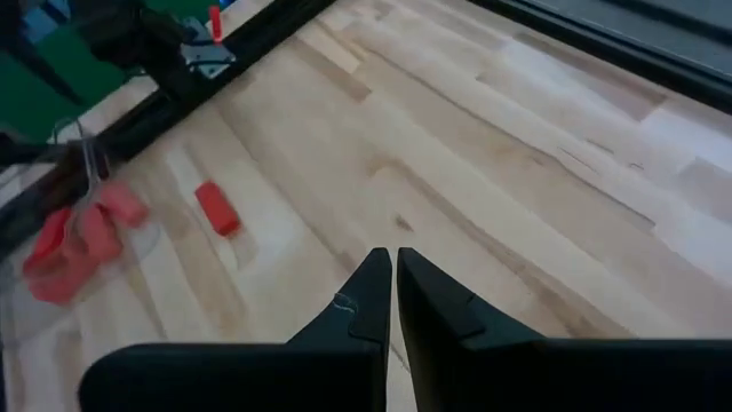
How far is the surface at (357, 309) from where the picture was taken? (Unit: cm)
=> ~6.9 cm
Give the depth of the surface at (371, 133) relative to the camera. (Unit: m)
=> ~0.435 m
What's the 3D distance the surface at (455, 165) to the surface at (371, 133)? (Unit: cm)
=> ~11.0 cm
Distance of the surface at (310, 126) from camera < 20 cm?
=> no
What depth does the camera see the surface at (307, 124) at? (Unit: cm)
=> ~47.1 cm
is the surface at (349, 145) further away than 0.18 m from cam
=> yes
